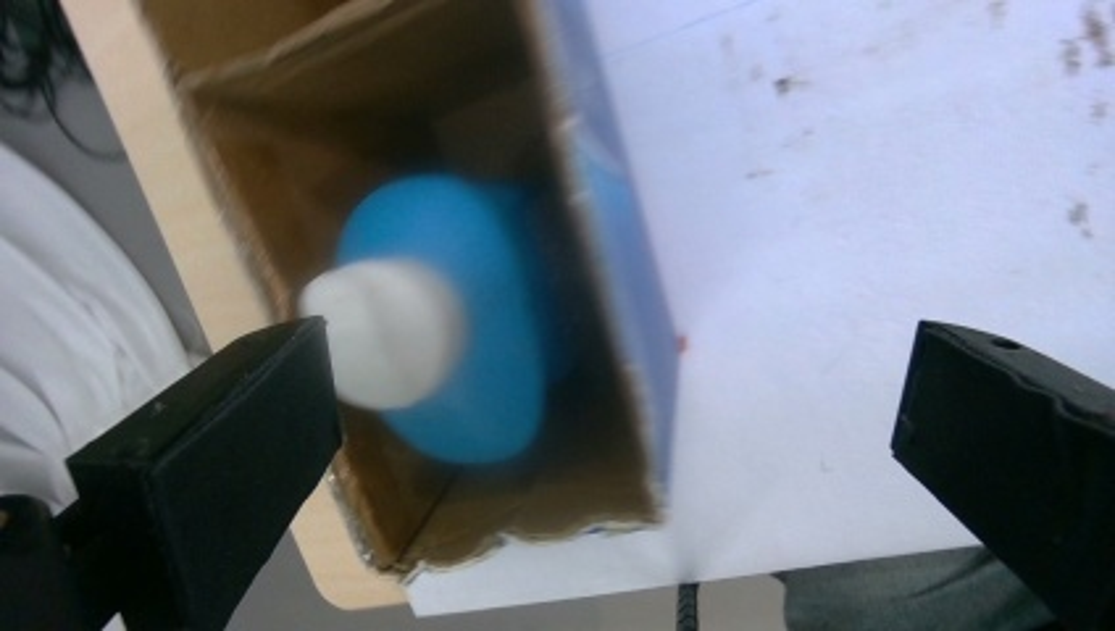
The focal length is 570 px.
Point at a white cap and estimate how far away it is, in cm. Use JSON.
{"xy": [440, 327], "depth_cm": 12.4}
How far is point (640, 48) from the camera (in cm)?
27.3
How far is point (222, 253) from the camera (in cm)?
37.2
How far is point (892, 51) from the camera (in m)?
0.253
